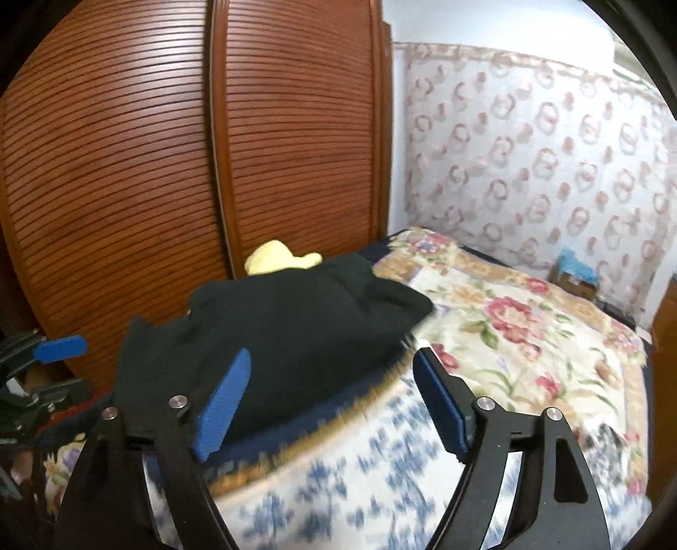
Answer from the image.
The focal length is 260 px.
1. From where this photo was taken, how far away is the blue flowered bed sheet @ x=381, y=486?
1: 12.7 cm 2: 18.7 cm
2: 18.7 cm
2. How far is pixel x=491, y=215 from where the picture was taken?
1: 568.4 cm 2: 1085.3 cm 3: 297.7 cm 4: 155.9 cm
4: 155.9 cm
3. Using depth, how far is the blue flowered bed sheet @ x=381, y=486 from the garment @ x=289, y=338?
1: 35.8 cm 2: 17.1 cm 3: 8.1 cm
2: 17.1 cm
